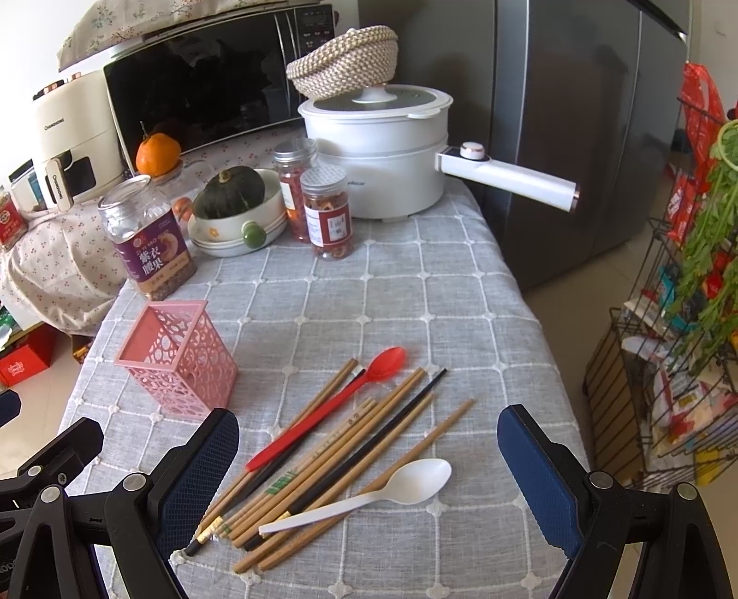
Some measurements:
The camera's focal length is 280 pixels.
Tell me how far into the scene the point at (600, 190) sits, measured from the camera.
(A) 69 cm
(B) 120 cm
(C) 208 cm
(A) 69 cm
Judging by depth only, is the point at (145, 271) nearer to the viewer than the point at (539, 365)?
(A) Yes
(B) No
(B) No
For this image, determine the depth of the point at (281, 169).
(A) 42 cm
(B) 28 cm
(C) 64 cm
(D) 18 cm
(A) 42 cm
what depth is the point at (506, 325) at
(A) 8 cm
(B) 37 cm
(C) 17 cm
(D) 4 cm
(B) 37 cm
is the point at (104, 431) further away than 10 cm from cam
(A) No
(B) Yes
(B) Yes
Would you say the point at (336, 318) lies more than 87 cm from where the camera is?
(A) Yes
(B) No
(B) No
